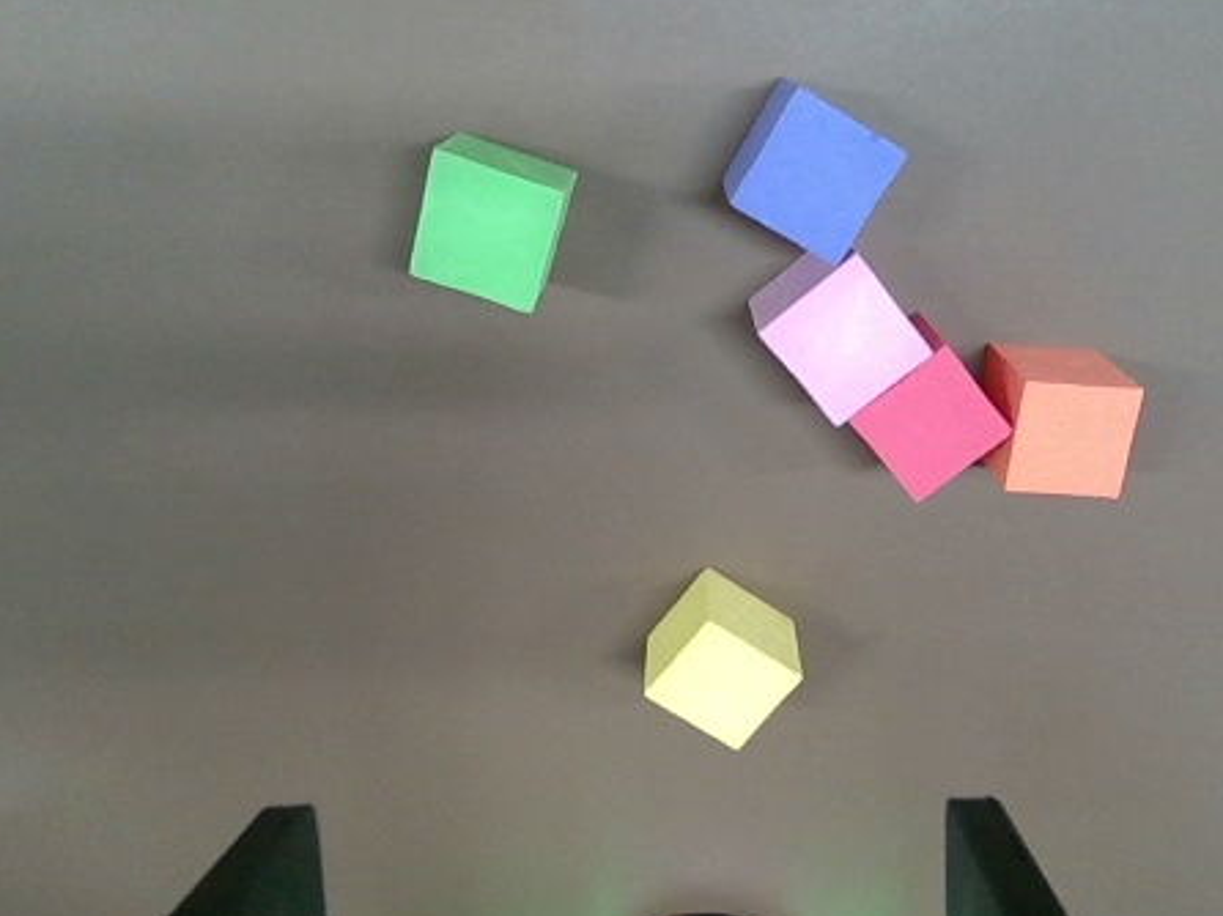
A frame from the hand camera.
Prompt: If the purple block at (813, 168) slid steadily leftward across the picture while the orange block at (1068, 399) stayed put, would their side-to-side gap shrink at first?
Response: no

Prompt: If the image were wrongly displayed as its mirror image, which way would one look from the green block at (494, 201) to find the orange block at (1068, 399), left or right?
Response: left

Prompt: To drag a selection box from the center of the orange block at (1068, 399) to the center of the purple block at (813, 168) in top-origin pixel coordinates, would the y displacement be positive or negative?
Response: negative

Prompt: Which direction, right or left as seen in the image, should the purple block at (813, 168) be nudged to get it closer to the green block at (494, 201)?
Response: left

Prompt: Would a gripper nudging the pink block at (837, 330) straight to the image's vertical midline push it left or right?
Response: left

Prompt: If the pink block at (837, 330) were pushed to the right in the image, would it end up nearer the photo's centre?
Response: no

